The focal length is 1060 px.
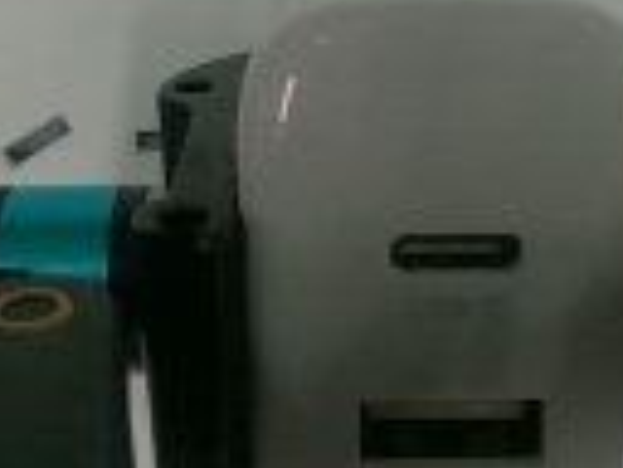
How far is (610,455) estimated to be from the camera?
0.306ft

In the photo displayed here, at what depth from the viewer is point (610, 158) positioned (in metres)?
0.086

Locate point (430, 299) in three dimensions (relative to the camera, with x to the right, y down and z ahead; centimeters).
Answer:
(1.0, 0.5, 8.9)

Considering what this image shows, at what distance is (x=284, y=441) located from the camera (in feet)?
0.306

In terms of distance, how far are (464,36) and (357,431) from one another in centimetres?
3.5

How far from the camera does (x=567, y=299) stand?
8.9 centimetres

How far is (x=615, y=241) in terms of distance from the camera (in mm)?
88

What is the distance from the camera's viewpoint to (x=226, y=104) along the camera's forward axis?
11.1 centimetres

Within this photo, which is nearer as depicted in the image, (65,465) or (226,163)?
(65,465)

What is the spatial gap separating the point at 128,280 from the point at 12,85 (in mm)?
34

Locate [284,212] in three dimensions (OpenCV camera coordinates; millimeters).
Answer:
(-2, -2, 87)

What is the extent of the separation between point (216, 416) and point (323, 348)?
1.1 cm

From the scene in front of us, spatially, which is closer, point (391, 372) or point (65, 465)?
point (65, 465)

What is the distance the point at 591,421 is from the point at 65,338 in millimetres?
46

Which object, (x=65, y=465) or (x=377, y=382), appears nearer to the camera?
(x=65, y=465)

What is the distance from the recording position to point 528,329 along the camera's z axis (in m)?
0.090

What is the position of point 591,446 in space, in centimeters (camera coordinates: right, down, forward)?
(2.5, 1.9, 9.3)

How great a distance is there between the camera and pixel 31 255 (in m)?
0.090

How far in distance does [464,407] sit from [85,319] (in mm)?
34

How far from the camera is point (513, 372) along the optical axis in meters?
0.091
